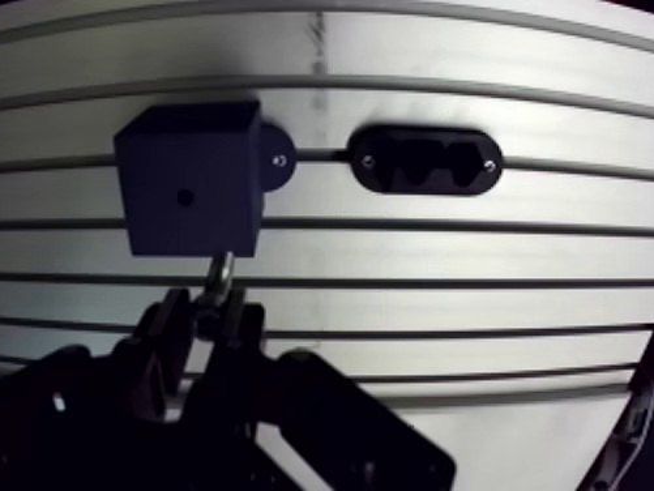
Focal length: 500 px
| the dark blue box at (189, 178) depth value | 263 millimeters. |
